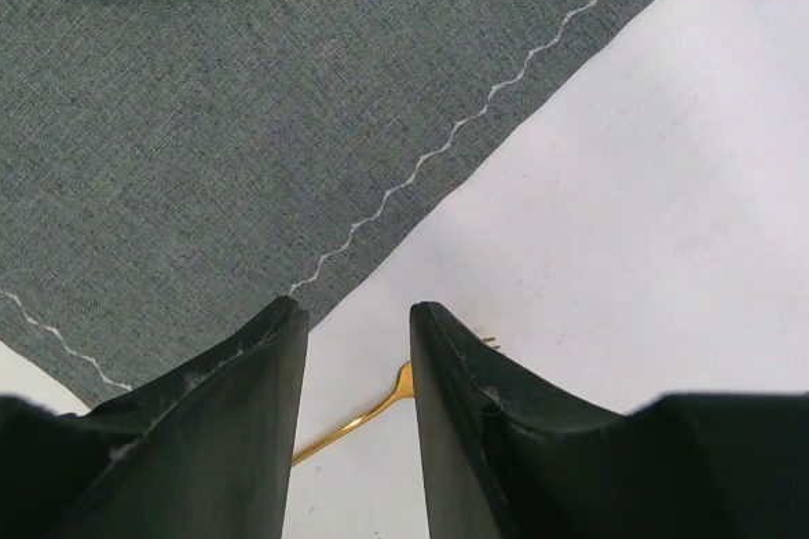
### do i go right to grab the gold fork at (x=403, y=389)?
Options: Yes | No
Yes

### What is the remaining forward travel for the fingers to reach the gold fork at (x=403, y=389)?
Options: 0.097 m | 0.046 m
0.046 m

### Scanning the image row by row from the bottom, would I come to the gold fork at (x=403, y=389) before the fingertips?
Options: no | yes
yes

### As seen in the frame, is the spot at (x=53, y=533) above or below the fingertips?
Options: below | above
below

